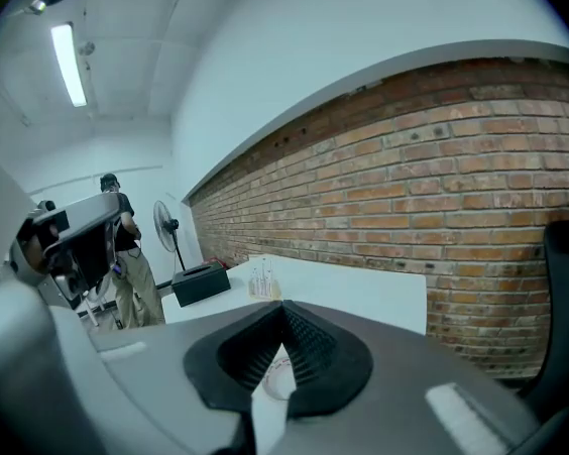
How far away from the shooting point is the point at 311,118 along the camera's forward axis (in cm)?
65.0

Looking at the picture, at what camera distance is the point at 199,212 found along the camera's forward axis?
2.266m

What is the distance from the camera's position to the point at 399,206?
0.501 meters

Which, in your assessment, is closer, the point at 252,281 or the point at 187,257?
the point at 252,281

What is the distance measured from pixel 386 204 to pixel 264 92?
787mm

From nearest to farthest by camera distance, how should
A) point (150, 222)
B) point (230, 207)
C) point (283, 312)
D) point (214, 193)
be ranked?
point (283, 312), point (230, 207), point (214, 193), point (150, 222)

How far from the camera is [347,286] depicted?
474mm

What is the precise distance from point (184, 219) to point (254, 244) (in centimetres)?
218.2

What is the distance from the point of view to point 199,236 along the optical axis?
102.46 inches

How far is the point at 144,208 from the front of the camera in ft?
6.929

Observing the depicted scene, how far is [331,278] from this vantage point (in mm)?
543

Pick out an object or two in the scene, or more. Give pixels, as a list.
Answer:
- tape roll (277,377)

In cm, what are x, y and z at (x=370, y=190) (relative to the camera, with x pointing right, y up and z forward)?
(34.9, 15.0, 56.3)

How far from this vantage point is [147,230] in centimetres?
214.1

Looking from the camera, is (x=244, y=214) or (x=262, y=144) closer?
(x=262, y=144)

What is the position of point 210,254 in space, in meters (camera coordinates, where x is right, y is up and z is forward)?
(-1.200, -0.447, 2.315)

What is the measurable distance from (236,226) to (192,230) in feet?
6.118

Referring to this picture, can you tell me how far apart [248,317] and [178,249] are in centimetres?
265.1
